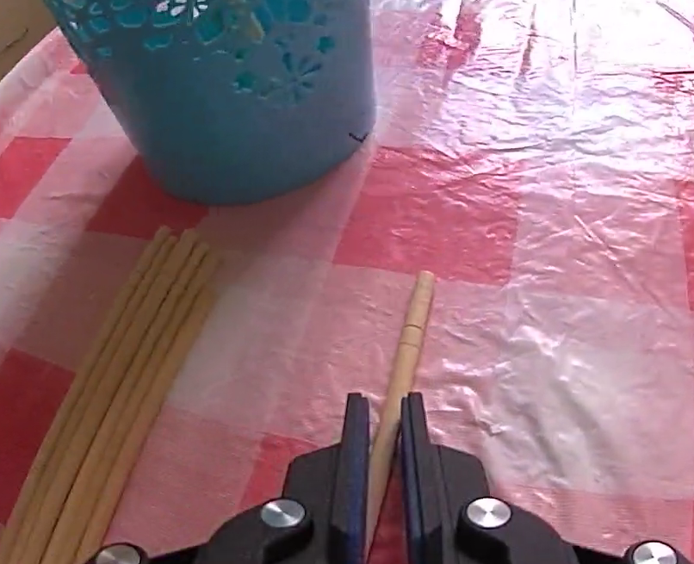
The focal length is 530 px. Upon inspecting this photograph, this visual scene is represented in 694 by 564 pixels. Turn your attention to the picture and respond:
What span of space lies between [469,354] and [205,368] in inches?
2.99

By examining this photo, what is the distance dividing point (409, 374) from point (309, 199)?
7.7 centimetres

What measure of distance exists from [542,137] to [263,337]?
12.5 centimetres

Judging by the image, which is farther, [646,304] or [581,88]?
[581,88]

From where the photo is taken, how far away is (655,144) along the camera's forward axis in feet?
0.57

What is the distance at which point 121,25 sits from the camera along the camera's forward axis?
0.12 metres

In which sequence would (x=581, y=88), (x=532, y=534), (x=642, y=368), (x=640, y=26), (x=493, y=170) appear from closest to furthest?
(x=532, y=534) → (x=642, y=368) → (x=493, y=170) → (x=581, y=88) → (x=640, y=26)

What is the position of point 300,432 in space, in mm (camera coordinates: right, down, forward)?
(-13, 39, 134)

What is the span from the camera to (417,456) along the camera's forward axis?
0.10 meters

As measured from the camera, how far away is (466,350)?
140 mm

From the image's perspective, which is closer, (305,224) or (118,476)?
(118,476)

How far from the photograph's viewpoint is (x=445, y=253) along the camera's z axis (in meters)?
0.16

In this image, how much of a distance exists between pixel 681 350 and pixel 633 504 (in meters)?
0.05

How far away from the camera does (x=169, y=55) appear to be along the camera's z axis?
0.13m

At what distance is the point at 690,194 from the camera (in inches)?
6.18

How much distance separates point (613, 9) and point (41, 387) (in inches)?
12.59

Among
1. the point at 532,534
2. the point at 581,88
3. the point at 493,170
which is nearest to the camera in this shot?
the point at 532,534

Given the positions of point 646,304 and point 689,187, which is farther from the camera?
point 689,187

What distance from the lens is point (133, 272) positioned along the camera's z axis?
0.18 metres

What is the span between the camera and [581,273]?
5.80 inches

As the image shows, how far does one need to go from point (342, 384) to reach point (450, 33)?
0.618 feet

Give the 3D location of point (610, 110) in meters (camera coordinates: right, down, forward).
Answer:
(0.106, -0.070, 0.189)

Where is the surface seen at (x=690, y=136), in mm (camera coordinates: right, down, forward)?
(135, -58, 173)
